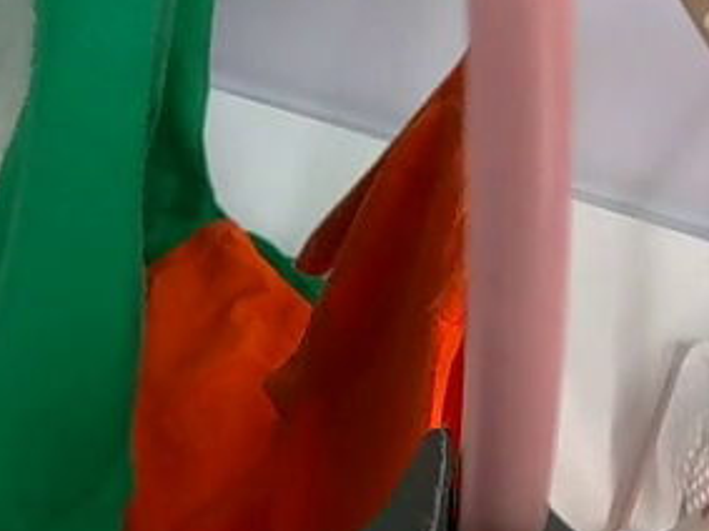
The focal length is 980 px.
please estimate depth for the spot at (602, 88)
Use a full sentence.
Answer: The distance from the camera to the spot at (602, 88) is 67.0 cm.
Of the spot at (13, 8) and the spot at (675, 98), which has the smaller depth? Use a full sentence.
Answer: Out of the spot at (13, 8) and the spot at (675, 98), closest to the camera is the spot at (13, 8).
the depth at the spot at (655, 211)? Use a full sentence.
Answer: Along the camera's viewing axis, the spot at (655, 211) is 75.8 cm out.
